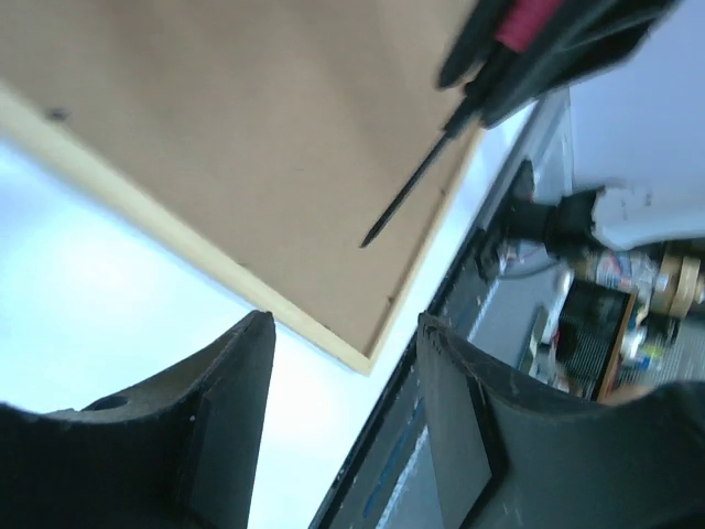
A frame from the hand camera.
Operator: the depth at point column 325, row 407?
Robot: 39.5cm
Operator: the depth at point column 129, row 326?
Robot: 23.4cm
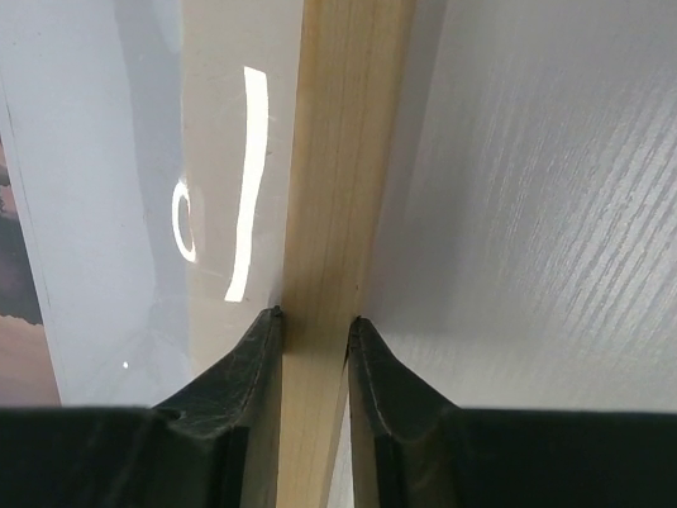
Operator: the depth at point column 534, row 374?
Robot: 13.6cm
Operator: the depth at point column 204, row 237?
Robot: 14.9cm
